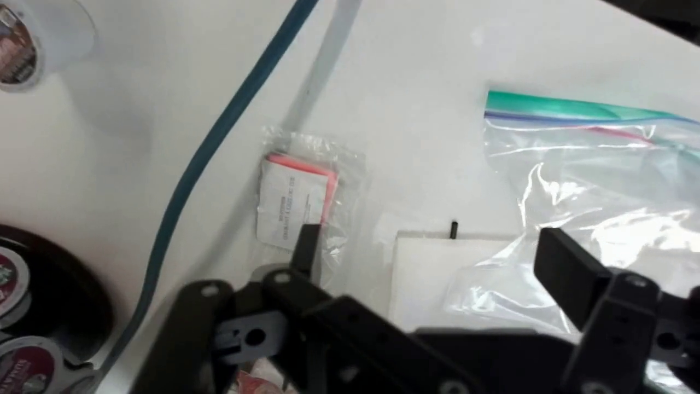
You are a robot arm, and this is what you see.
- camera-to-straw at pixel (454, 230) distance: 270 mm
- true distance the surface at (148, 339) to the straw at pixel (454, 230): 279 mm
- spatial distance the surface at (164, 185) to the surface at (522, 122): 233 mm
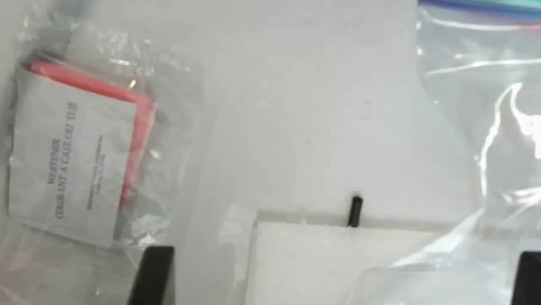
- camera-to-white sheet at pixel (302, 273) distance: 261 mm
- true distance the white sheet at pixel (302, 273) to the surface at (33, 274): 112 mm
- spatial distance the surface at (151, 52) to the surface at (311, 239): 97 mm
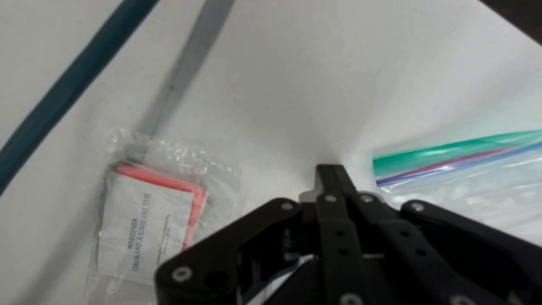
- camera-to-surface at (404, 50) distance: 149 mm
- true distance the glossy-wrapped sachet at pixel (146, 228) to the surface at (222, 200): 41 mm
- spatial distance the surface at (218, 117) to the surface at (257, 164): 32 mm
